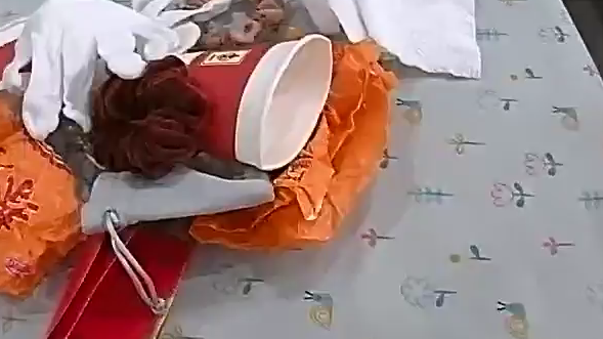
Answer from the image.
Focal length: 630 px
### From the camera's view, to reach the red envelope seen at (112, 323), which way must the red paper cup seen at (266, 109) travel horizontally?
Left.

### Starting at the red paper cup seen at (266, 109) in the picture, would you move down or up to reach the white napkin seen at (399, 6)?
Up.

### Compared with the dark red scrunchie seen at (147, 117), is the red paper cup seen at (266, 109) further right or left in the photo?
Right.

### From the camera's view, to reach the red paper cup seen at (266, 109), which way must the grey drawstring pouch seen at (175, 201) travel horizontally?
Right.

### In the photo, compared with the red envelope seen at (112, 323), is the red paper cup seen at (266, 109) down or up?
Up.

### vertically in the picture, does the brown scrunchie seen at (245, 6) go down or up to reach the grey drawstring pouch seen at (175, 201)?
Down.

